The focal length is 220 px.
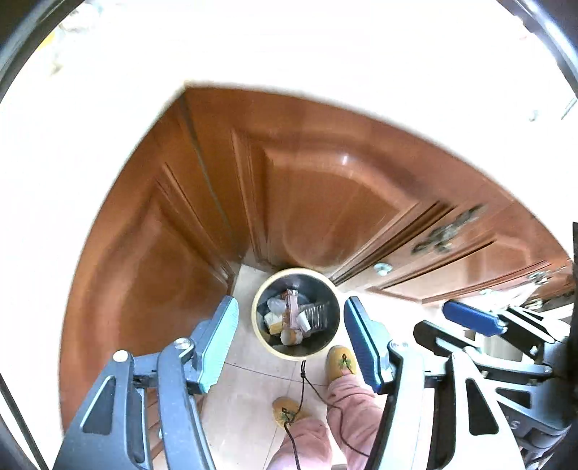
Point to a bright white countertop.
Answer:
(289, 47)

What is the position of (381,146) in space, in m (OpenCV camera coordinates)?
(0.083, -0.087, 0.173)

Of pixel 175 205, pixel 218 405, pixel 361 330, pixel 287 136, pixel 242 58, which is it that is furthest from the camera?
pixel 218 405

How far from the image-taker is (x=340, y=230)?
353mm

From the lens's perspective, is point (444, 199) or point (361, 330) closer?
point (361, 330)

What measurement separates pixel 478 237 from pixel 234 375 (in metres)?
0.76

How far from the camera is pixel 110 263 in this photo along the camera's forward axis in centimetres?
13.8

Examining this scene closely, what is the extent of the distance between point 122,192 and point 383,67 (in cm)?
20.5

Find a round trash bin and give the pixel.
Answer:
(261, 334)

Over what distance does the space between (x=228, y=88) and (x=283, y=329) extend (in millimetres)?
661

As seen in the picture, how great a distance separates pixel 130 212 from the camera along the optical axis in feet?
0.49

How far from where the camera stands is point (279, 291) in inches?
26.93

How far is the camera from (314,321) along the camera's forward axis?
63.9 centimetres

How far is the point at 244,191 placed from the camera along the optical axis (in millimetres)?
319

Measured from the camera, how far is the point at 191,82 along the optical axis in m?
0.14

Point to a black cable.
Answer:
[314,387]

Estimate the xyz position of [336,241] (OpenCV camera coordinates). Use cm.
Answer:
(8.7, -0.7, 39.6)

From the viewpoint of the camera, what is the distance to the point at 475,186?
0.529ft

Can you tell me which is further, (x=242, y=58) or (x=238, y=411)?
(x=238, y=411)

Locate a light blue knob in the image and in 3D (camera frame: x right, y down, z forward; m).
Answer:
(383, 267), at (0.189, 0.045, 0.415)

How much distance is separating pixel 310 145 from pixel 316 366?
70.9cm
